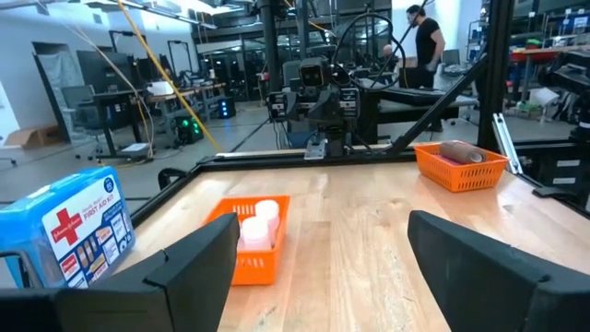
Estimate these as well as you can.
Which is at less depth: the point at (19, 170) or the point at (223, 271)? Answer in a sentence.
From the camera's viewpoint, the closer of the point at (19, 170) and the point at (223, 271) is the point at (223, 271).
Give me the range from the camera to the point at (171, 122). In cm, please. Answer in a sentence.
Measured from the camera, the point at (171, 122) is 474 cm away.
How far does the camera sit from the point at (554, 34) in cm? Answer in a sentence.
The camera is separated from the point at (554, 34) by 446 cm.
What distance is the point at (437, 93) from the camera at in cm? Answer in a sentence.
Along the camera's viewing axis, the point at (437, 93) is 113 cm out.
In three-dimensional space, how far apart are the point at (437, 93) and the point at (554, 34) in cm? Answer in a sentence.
Measured point to point, the point at (437, 93) and the point at (554, 34) are 503 cm apart.
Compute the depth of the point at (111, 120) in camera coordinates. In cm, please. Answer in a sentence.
The point at (111, 120) lies at roughly 412 cm from the camera.
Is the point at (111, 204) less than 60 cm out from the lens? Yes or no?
Yes
